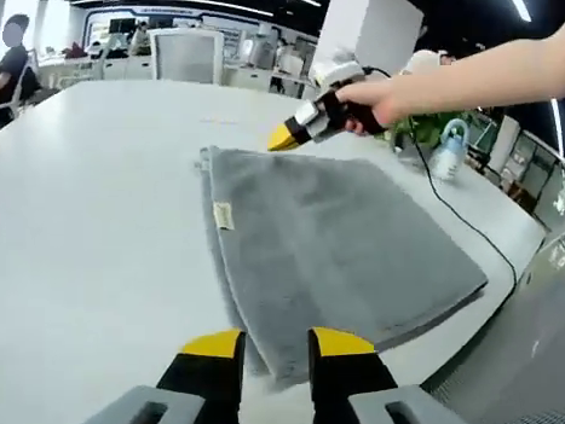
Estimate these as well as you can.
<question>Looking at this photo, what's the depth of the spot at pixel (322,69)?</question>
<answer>343 mm</answer>
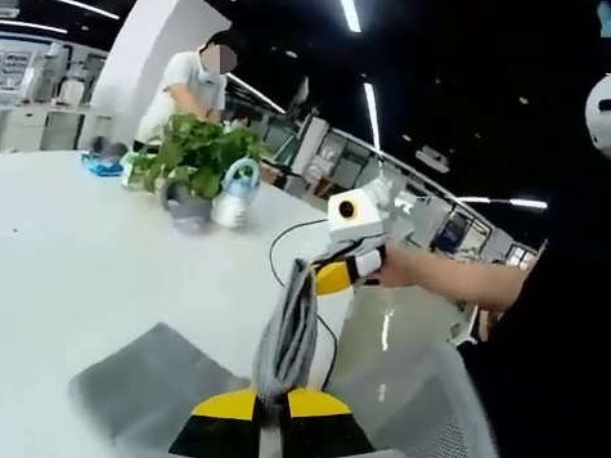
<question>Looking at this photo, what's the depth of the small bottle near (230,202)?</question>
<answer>748 mm</answer>
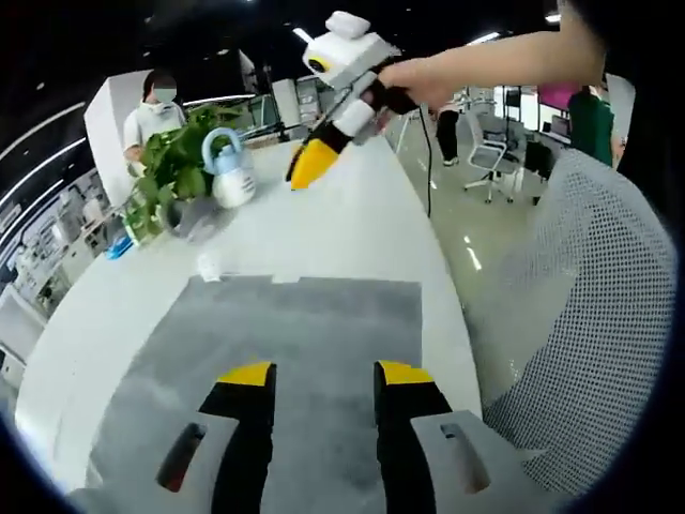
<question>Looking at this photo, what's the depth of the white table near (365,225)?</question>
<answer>362 mm</answer>
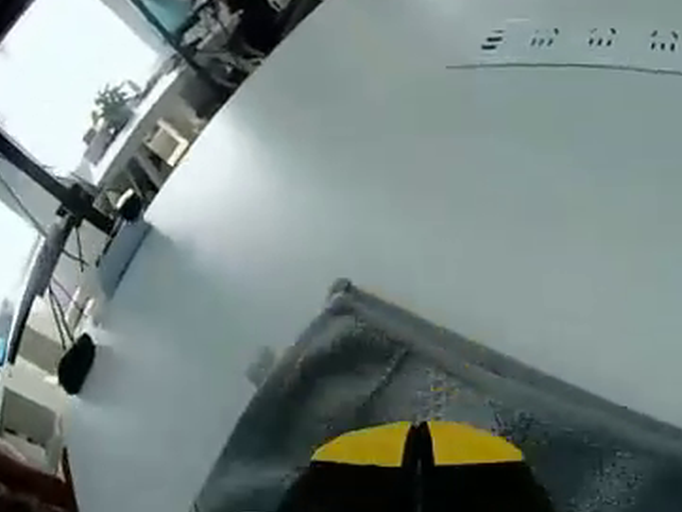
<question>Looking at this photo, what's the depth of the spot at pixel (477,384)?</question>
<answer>140 mm</answer>
